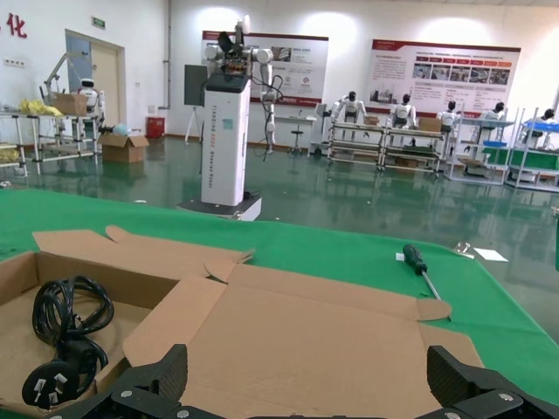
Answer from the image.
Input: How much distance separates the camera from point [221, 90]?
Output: 240 cm
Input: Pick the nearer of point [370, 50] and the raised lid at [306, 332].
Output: the raised lid at [306, 332]
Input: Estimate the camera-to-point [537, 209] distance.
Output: 436 cm
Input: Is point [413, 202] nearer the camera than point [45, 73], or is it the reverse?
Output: point [413, 202]
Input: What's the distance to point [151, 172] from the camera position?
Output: 466 cm
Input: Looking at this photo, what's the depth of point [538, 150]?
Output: 488 cm
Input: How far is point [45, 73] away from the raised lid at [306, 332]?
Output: 624 cm
